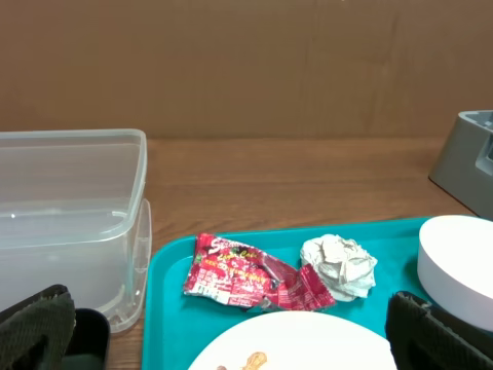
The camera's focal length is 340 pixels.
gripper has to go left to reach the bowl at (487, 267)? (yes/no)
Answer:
no
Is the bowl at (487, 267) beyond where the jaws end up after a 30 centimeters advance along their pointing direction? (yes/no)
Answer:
no
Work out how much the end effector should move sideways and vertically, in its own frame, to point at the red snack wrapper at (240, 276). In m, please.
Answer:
Shift 0.009 meters to the right and 0.135 meters down.
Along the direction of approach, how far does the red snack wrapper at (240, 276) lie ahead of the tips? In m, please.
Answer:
Roughly 0.165 meters.
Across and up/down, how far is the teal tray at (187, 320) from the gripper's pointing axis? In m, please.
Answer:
To line the gripper up with the teal tray at (187, 320) in its own frame, it should move 0.037 meters to the left and 0.154 meters down.
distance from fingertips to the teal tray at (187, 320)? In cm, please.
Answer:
The teal tray at (187, 320) is 20.7 centimeters away.
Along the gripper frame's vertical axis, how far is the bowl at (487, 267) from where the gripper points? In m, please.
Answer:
The gripper's vertical error to the bowl at (487, 267), expressed in its own frame, is 0.115 meters down.
